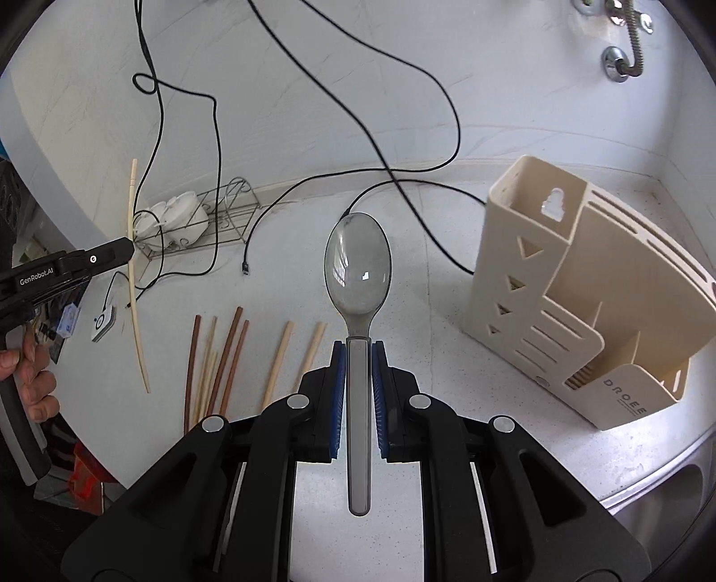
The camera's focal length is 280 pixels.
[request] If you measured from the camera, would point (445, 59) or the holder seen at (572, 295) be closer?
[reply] It looks like the holder seen at (572, 295) is nearer.
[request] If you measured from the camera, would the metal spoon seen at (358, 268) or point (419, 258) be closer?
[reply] It looks like the metal spoon seen at (358, 268) is nearer.
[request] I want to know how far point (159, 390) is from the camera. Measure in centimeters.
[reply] Around 31.8 centimeters.
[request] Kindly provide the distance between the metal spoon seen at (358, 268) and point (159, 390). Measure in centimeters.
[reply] Around 39.5 centimeters.
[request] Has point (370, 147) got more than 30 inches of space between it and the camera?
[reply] no
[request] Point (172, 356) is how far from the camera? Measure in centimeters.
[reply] 34.9 centimeters.
